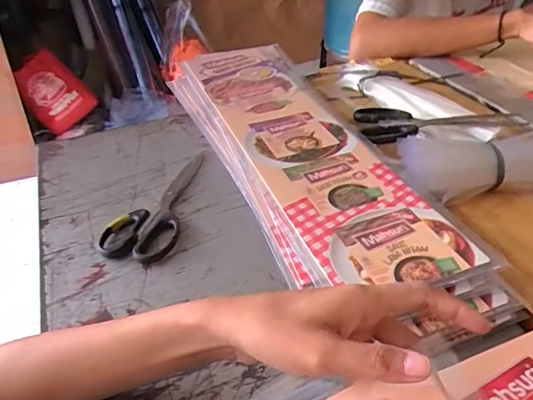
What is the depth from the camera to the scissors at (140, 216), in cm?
53.2
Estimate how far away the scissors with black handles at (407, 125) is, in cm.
59.4
